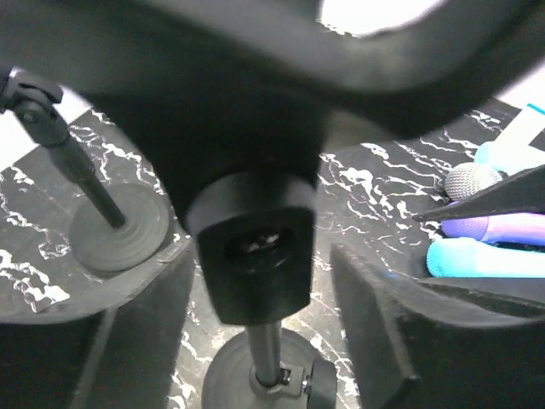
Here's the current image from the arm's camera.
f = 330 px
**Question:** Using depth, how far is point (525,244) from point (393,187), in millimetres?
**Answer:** Approximately 157 mm.

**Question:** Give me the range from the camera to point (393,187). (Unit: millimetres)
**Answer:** Its depth is about 413 mm.

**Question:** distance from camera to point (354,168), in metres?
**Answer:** Its depth is about 0.425 m.

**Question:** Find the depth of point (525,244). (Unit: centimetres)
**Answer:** 37.4 cm or so.

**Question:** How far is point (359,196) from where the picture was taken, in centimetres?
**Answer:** The depth is 40.4 cm.

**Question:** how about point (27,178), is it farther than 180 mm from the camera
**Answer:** Yes.

